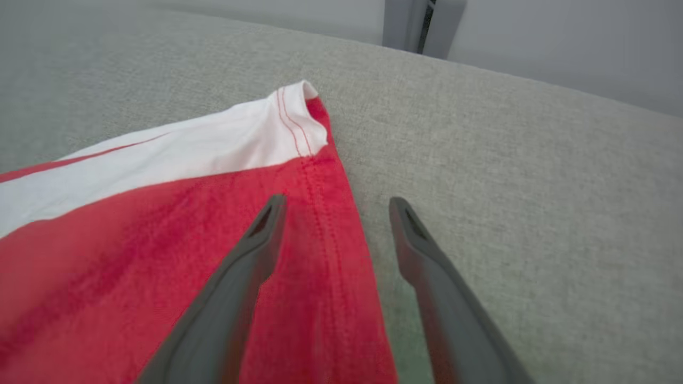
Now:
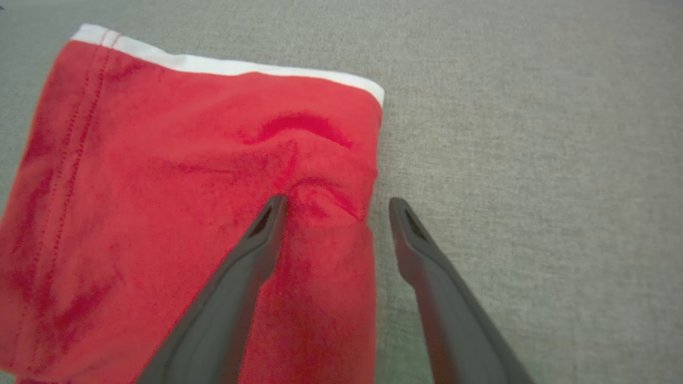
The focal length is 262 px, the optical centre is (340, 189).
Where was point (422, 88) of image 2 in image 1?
hidden
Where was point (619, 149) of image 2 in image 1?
out of view
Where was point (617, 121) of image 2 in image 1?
out of view
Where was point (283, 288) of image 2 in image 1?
moved
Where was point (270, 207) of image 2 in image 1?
on the gripper
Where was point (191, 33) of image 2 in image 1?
[157, 100]
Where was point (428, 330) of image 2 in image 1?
on the gripper
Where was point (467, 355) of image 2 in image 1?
on the gripper
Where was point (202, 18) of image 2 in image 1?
[176, 78]
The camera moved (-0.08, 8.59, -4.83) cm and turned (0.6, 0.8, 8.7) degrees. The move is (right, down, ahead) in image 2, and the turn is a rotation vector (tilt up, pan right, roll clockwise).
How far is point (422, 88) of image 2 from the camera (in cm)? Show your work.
Match in image 1: hidden, so can't triangulate
Estimated depth ≈ 15.2 cm
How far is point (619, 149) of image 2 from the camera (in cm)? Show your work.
Match in image 1: out of view, so can't triangulate
Estimated depth ≈ 12.8 cm
